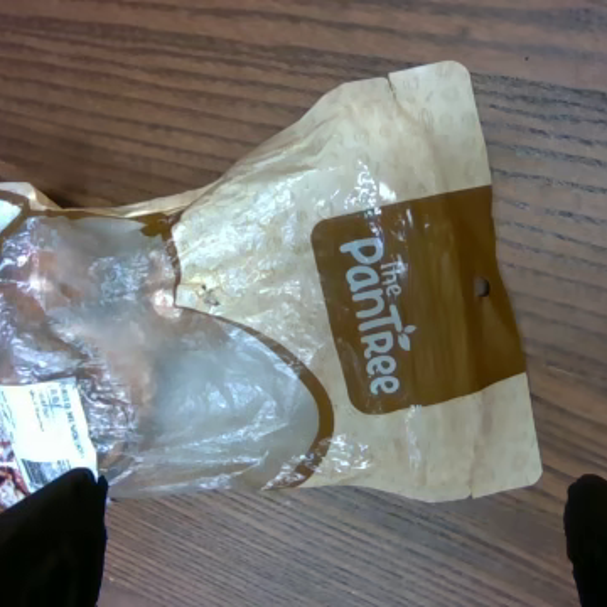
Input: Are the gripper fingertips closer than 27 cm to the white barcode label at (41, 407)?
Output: yes
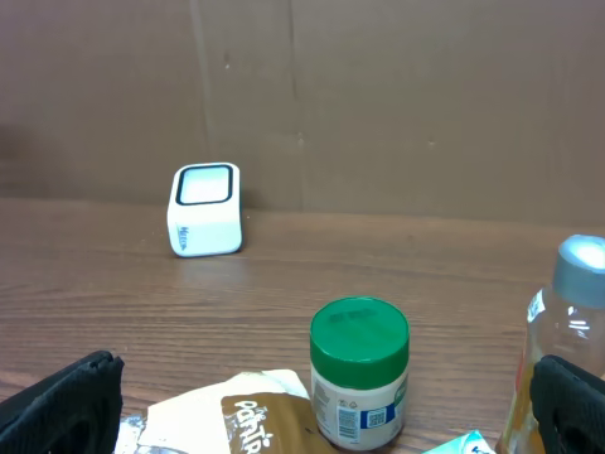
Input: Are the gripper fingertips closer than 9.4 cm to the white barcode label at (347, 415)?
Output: no
